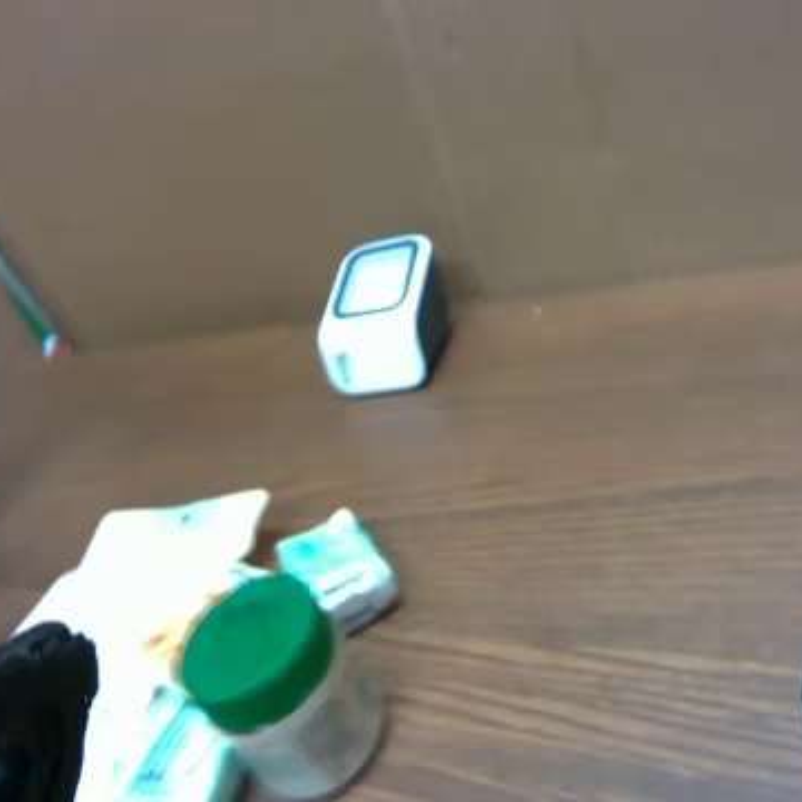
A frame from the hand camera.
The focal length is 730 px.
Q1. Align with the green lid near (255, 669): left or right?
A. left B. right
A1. A. left

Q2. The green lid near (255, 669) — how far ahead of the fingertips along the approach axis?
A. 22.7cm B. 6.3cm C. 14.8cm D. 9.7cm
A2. C. 14.8cm

